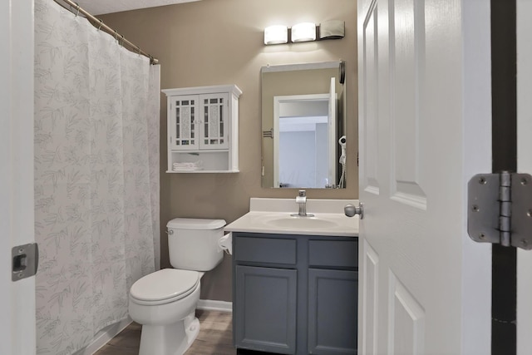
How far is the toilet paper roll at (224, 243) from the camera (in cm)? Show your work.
Opposite edges: (229, 232), (229, 254)
True size ~ 14.3 cm
Size in pixels = 254 - 232 = 22 px
Focal length ~ 250 px
Depth = focal length * true size / size in pixels = 250 * 14.3 / 22 = 162.5 cm
